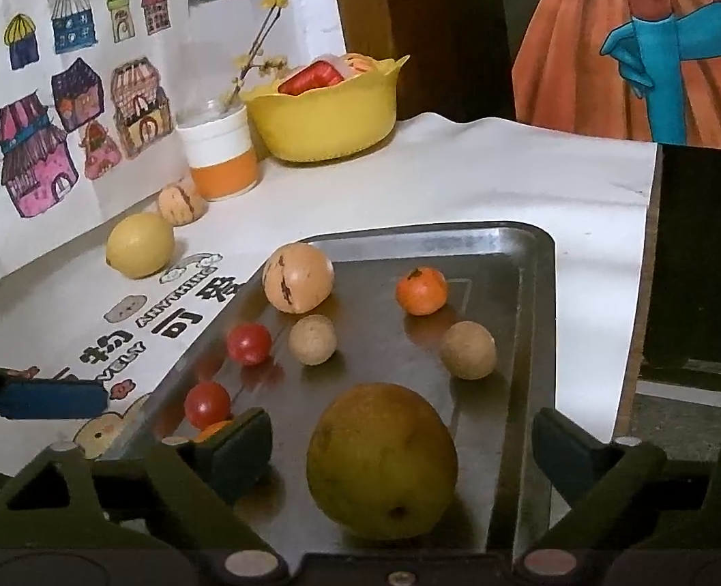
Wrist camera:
Q: What's the camera's distance to the spot at (707, 331)? No need to be exact.
A: The spot at (707, 331) sits about 85cm away.
Q: Camera distance of the spot at (469, 93)? No need to be exact.
A: Estimated at 85cm.
Q: Between the spot at (161, 173) and the spot at (533, 22), which is at greater depth?
A: It would be the spot at (533, 22).
